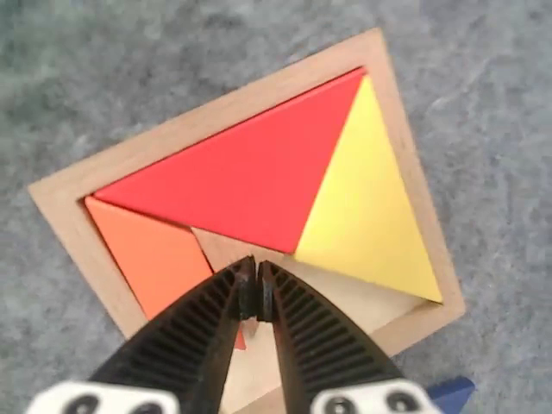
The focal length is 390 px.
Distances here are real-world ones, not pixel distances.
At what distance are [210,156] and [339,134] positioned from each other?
4.8 centimetres

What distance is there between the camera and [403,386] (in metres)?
0.076

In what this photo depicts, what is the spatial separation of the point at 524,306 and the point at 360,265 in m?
0.103

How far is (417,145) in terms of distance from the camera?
16.6 centimetres

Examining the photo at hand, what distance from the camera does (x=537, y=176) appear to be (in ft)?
0.603

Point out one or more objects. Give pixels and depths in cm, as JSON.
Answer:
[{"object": "red triangle", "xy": [251, 168], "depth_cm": 13.9}, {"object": "yellow triangle", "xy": [362, 208], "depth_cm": 15.3}, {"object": "tray", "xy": [70, 203], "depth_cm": 12.9}]

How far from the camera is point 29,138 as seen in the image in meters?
0.130

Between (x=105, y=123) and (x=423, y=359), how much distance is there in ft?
0.564

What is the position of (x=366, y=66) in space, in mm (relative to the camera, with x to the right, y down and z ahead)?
(34, -50, 144)

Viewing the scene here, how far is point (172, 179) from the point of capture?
13.4cm

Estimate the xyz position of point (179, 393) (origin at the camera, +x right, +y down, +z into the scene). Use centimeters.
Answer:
(-1.8, 3.8, 7.7)

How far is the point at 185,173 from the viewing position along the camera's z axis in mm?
134

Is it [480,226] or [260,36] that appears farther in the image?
[480,226]

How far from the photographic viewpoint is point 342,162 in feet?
0.483

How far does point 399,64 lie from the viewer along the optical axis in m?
0.157

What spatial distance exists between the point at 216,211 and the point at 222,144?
2.4cm

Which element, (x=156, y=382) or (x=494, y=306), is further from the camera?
(x=494, y=306)

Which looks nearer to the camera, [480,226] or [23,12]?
[23,12]
